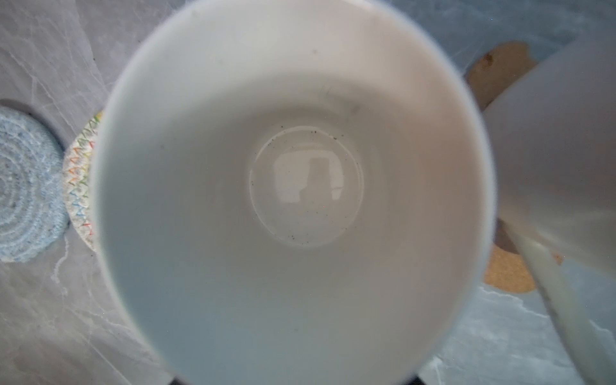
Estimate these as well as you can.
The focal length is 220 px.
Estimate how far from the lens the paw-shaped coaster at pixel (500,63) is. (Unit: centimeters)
It's roughly 11.7cm from the lens.
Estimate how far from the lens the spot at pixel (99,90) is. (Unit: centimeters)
It's roughly 14.9cm from the lens.
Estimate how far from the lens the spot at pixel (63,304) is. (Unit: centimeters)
It's roughly 16.3cm from the lens.
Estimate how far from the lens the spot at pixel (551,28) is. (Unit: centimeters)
It's roughly 11.9cm from the lens.
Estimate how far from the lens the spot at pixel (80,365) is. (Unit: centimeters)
It's roughly 16.5cm from the lens.
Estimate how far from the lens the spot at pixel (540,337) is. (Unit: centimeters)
It's roughly 13.0cm from the lens.
